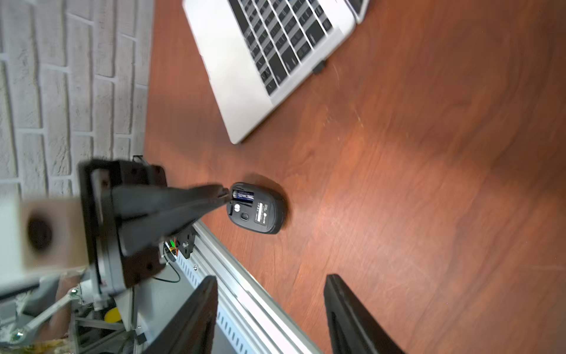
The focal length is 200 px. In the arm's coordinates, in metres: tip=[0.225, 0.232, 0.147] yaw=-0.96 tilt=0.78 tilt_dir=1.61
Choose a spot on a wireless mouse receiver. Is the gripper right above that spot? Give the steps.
Wireless mouse receiver: at (319, 67)
Going straight down, the gripper lands at: (367, 221)
Error right in the picture ≈ -0.056 m
Error up in the picture ≈ 0.155 m
Picture right, in the arm's axes = (cos(yaw), sin(yaw)) = (cos(-0.96), sin(-0.96)) = (0.574, -0.819)
Picture up, in the arm's axes = (-sin(yaw), cos(yaw)) = (0.819, 0.574)
Move = error right × picture right + error up × picture up = -0.056 × (0.574, -0.819) + 0.155 × (0.819, 0.574) = (0.095, 0.135) m
New position = tip + move = (0.225, 0.232) + (0.095, 0.135) = (0.320, 0.367) m
Distance to move = √(0.095² + 0.135²) = 0.165 m
Lined up (within 0.02 m)? 0.165 ≥ 0.02, so no
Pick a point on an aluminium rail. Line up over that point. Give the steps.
Aluminium rail: at (245, 275)
Going straight down, the gripper lands at: (367, 221)
Error right in the picture ≈ -0.193 m
Error up in the picture ≈ -0.126 m
Picture right, in the arm's axes = (cos(yaw), sin(yaw)) = (cos(-0.96), sin(-0.96)) = (0.574, -0.819)
Picture up, in the arm's axes = (-sin(yaw), cos(yaw)) = (0.819, 0.574)
Move = error right × picture right + error up × picture up = -0.193 × (0.574, -0.819) + (-0.126) × (0.819, 0.574) = (-0.214, 0.086) m
New position = tip + move = (0.225, 0.232) + (-0.214, 0.086) = (0.011, 0.318) m
Distance to move = √((-0.214)² + 0.086²) = 0.231 m
Lined up already (within 0.02 m)? 0.231 ≥ 0.02, so no
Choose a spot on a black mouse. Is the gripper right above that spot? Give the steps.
Black mouse: at (257, 209)
Going straight down, the gripper lands at: (367, 221)
Error right in the picture ≈ -0.135 m
Error up in the picture ≈ -0.004 m
Picture right, in the arm's axes = (cos(yaw), sin(yaw)) = (cos(-0.96), sin(-0.96)) = (0.574, -0.819)
Picture up, in the arm's axes = (-sin(yaw), cos(yaw)) = (0.819, 0.574)
Move = error right × picture right + error up × picture up = -0.135 × (0.574, -0.819) + (-0.004) × (0.819, 0.574) = (-0.081, 0.108) m
New position = tip + move = (0.225, 0.232) + (-0.081, 0.108) = (0.144, 0.340) m
Distance to move = √((-0.081)² + 0.108²) = 0.135 m
Lined up (within 0.02 m)? 0.135 ≥ 0.02, so no
